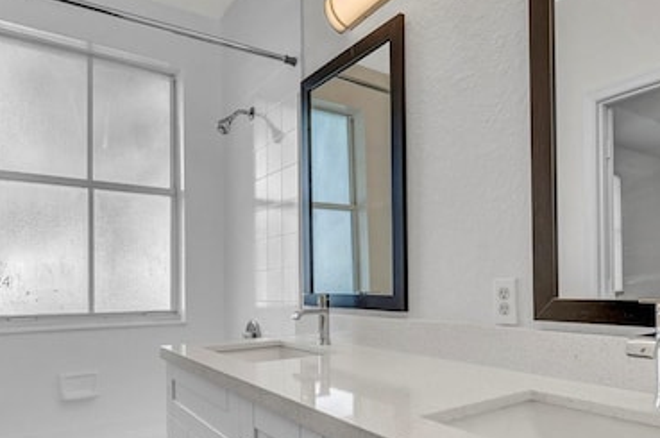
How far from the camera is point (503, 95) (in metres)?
1.22

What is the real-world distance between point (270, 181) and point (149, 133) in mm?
882

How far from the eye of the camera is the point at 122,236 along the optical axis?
268 cm

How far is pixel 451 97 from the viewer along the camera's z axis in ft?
4.48

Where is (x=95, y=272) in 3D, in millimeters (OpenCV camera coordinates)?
(-1191, 288, 2579)

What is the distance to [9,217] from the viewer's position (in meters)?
2.40

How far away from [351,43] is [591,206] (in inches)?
42.8

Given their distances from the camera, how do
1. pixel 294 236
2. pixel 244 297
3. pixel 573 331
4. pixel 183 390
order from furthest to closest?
1. pixel 244 297
2. pixel 294 236
3. pixel 183 390
4. pixel 573 331

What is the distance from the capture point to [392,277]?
1499 mm

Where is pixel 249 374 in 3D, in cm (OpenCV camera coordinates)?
(-18, 35, 108)

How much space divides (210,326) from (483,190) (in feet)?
6.46

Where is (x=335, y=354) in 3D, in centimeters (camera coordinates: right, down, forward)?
(2, 41, 143)

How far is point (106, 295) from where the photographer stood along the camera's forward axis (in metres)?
2.58

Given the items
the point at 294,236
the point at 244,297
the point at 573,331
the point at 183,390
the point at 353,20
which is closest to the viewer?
the point at 573,331

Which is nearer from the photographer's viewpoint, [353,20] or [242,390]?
[242,390]

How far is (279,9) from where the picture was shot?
235 cm

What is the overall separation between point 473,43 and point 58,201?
2.12 m

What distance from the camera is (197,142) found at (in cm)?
287

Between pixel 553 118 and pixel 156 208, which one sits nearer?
pixel 553 118

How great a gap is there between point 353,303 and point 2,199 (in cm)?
178

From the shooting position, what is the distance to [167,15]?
291 centimetres

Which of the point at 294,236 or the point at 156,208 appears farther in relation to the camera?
the point at 156,208

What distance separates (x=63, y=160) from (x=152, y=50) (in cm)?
73
